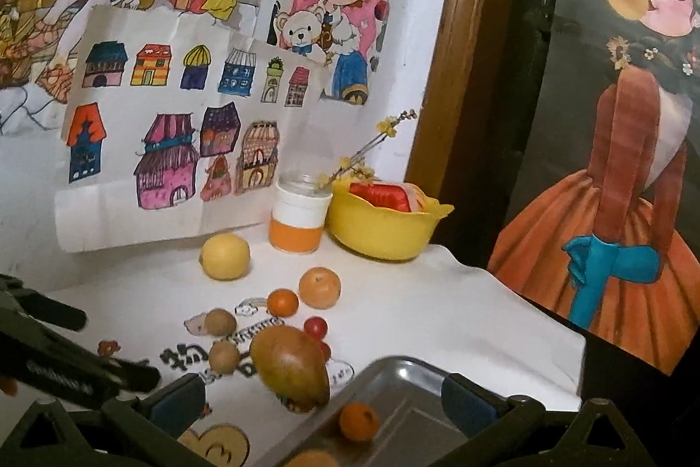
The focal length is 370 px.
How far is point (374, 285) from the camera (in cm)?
50.1
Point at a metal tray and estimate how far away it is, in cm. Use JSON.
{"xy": [401, 387], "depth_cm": 32.3}
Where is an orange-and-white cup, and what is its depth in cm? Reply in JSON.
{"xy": [301, 206], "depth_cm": 49.6}
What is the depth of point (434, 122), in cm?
61.3
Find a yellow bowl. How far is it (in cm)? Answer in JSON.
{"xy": [374, 232], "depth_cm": 53.0}
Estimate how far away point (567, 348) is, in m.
0.448
